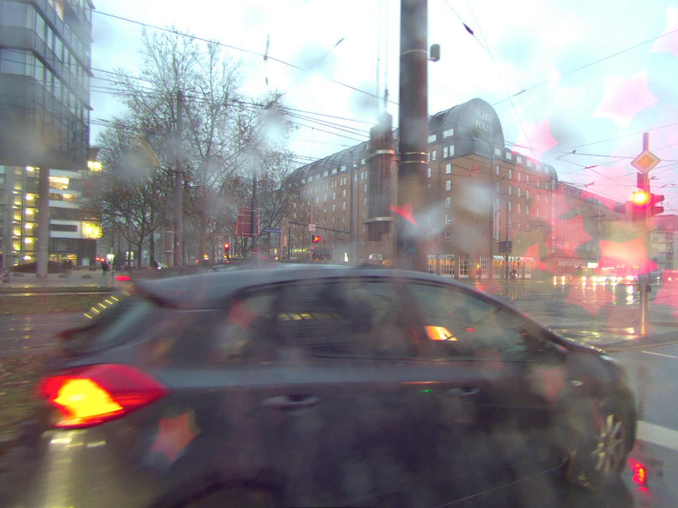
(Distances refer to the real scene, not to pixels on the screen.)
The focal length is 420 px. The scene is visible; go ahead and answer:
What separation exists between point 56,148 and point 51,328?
30063 millimetres

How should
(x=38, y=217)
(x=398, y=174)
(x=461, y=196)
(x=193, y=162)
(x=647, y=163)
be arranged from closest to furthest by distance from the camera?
(x=398, y=174) < (x=647, y=163) < (x=193, y=162) < (x=38, y=217) < (x=461, y=196)

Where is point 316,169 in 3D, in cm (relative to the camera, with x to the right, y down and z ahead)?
(-112, -407, 2077)

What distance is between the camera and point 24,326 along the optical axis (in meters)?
9.56

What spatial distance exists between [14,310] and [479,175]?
218 feet

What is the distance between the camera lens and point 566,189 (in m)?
10.9

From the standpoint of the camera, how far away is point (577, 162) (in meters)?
10.7

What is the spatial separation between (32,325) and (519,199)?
80.1 m

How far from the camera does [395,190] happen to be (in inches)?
240

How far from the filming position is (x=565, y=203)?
10885 millimetres

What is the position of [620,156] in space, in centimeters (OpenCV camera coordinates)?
(677, -226, 1025)

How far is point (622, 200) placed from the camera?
10258mm

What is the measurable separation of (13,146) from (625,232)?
39.9m

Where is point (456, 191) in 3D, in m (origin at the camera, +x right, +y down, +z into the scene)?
(19.34, -9.86, 69.49)

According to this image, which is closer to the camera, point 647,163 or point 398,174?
point 398,174

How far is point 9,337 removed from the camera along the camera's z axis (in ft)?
27.4

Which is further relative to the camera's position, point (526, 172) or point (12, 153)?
point (526, 172)

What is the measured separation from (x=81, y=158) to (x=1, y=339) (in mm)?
35430

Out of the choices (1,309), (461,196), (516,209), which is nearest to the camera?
(1,309)

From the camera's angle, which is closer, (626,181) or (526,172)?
(626,181)

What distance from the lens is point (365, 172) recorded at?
6106mm

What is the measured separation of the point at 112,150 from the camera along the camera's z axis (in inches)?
1155

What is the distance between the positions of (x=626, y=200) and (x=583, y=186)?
3.15ft
